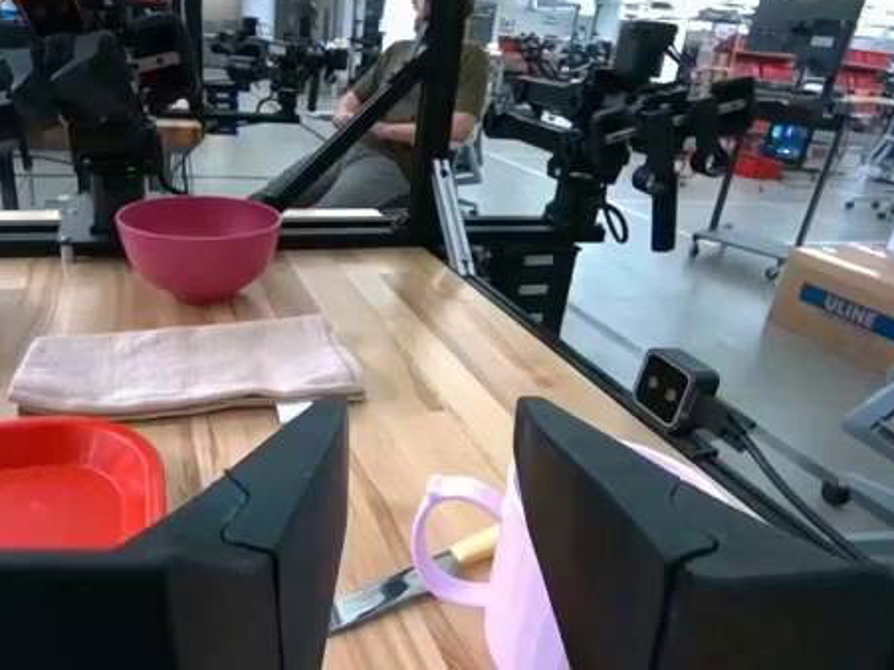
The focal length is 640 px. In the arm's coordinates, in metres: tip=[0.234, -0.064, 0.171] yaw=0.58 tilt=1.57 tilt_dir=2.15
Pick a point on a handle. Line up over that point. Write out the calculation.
Handle: at (468, 490)
Where the gripper would land: below the picture
Error right in the picture ≈ 0.030 m
Error up in the picture ≈ 0.125 m
Picture right, in the arm's axes = (cos(yaw), sin(yaw)) = (cos(0.58), sin(0.58)) = (0.836, 0.548)
Picture up, in the arm's axes = (-sin(yaw), cos(yaw)) = (-0.548, 0.836)
Move = error right × picture right + error up × picture up = 0.030 × (0.836, 0.548) + 0.125 × (-0.548, 0.836) = (-0.043, 0.121) m
New position = tip + move = (0.234, -0.064) + (-0.043, 0.121) = (0.191, 0.057) m
Length of the move = √((-0.043)² + 0.121²) = 0.128 m
Already lined up (within 0.02 m)? 0.128 ≥ 0.02, so no
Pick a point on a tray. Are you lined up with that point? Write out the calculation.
Tray: at (46, 482)
Where the gripper would land: below the picture
Error right in the picture ≈ -0.188 m
Error up in the picture ≈ 0.206 m
Picture right, in the arm's axes = (cos(yaw), sin(yaw)) = (cos(0.58), sin(0.58)) = (0.836, 0.548)
Picture up, in the arm's axes = (-sin(yaw), cos(yaw)) = (-0.548, 0.836)
Move = error right × picture right + error up × picture up = -0.188 × (0.836, 0.548) + 0.206 × (-0.548, 0.836) = (-0.270, 0.069) m
New position = tip + move = (0.234, -0.064) + (-0.270, 0.069) = (-0.036, 0.005) m
Length of the move = √((-0.270)² + 0.069²) = 0.279 m
Lined up (within 0.02 m)? 0.279 ≥ 0.02, so no
